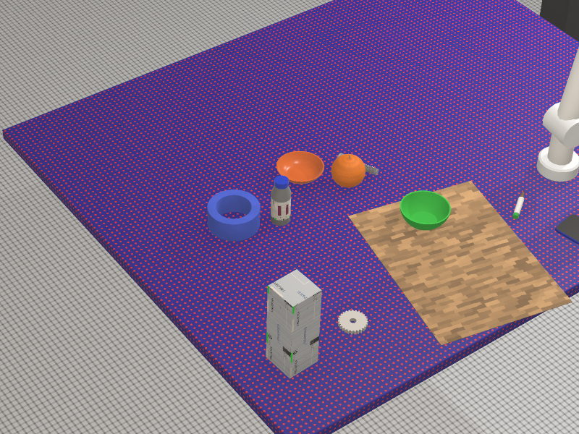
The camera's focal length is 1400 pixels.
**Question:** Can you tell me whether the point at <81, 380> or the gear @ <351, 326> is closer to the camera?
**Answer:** The gear @ <351, 326>

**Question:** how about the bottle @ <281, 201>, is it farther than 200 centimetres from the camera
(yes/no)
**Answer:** Yes

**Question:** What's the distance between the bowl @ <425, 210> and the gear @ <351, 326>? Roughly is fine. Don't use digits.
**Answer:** Thirty-nine centimetres

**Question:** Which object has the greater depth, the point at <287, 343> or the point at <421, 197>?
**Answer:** The point at <421, 197>

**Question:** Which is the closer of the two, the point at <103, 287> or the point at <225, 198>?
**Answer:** The point at <225, 198>

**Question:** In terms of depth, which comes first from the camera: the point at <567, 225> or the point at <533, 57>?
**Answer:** The point at <567, 225>

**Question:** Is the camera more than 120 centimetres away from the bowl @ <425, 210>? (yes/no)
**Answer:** Yes

